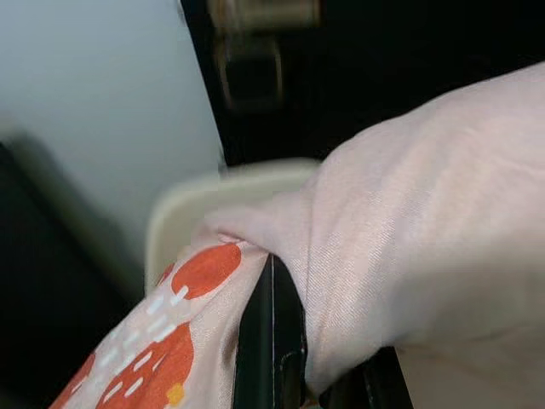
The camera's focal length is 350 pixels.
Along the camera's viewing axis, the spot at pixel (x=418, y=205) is 2.7 in out.
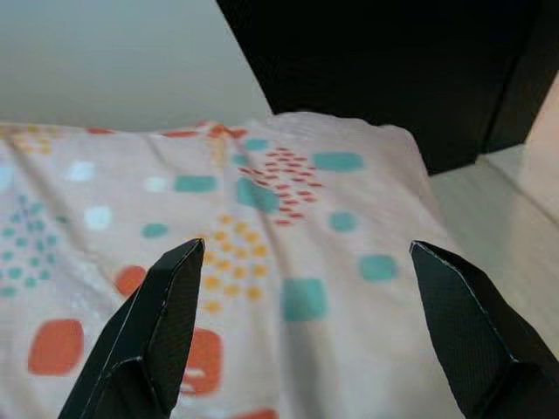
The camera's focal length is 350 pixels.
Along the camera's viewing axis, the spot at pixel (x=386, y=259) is 8.3 in out.
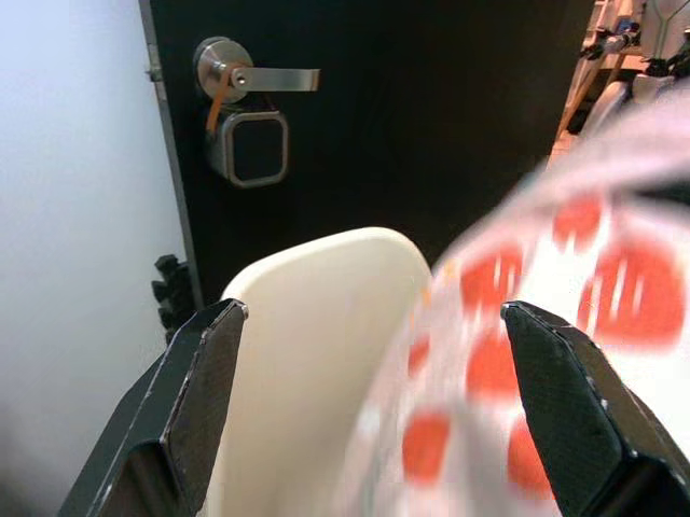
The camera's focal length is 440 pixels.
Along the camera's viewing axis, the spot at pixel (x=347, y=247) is 16.2 in out.
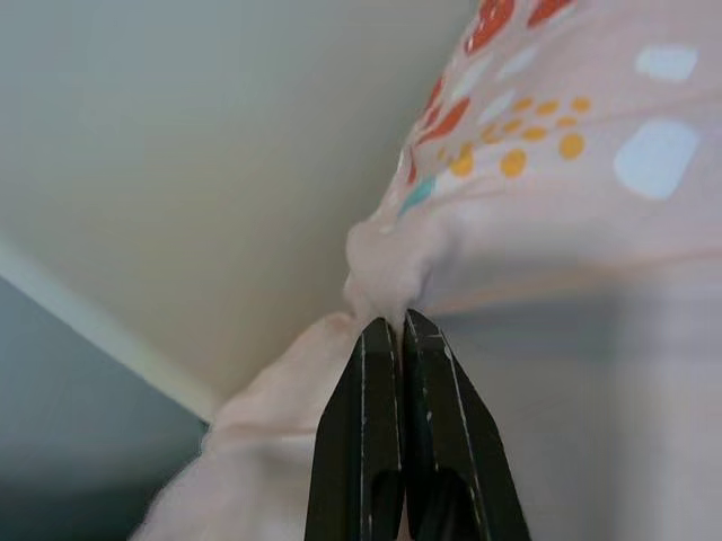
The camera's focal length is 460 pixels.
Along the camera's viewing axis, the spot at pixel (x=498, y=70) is 8.7 in out.
